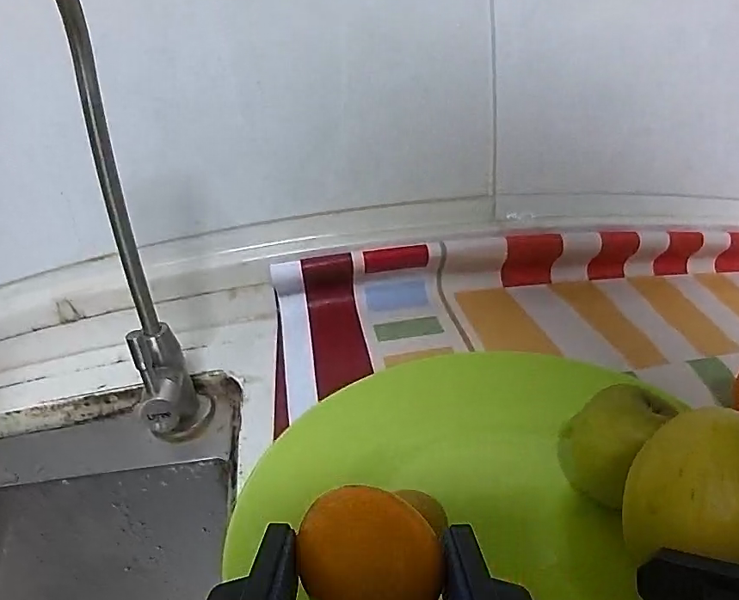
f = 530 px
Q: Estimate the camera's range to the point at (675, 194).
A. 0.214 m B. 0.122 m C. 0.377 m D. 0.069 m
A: C. 0.377 m
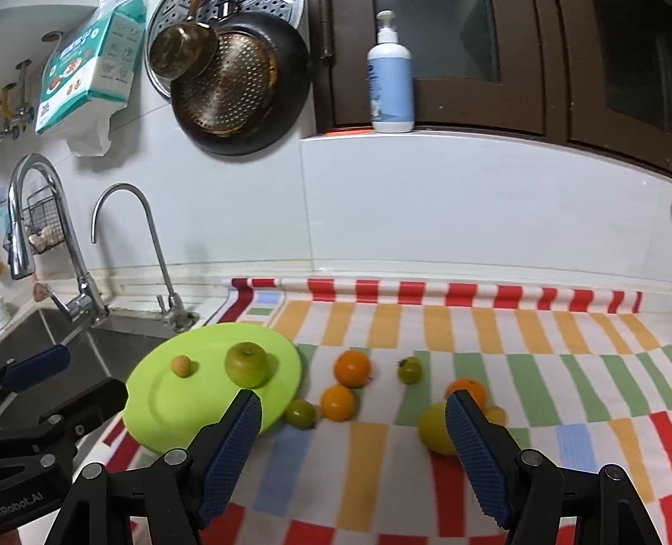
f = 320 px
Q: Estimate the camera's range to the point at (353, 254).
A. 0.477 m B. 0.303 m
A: A. 0.477 m
